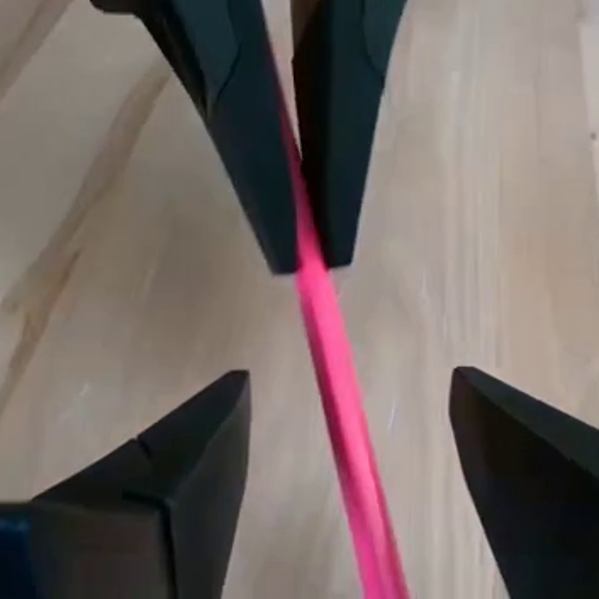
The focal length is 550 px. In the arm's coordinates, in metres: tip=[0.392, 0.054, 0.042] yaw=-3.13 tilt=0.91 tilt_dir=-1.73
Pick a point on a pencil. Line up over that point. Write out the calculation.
Pencil: pixel (338, 387)
Spot straight below the gripper: (294, 456)
Offset right in the image ≈ -0.006 m (measured in the arm's xy plane; from this camera angle, the point appears right of the landing spot)
Offset up in the image ≈ -0.005 m (measured in the arm's xy plane; from this camera angle, the point appears above the landing spot)
Image right, in the arm's axes = (cos(yaw), sin(yaw)) = (cos(-3.13), sin(-3.13)) = (-1.000, -0.012)
Image up, in the arm's axes = (-sin(yaw), cos(yaw)) = (0.012, -1.000)
Move = offset right · image right + offset up · image up = -0.006 · (-1.000, -0.012) + (-0.005) · (0.012, -1.000) = (0.006, 0.005) m
Goal = tip + move = (0.392, 0.054) + (0.006, 0.005) = (0.398, 0.059) m
Length of the move = √(0.006² + 0.005²) = 0.008 m
Lined up before the move (within 0.02 m)? 0.008 < 0.02, so yes
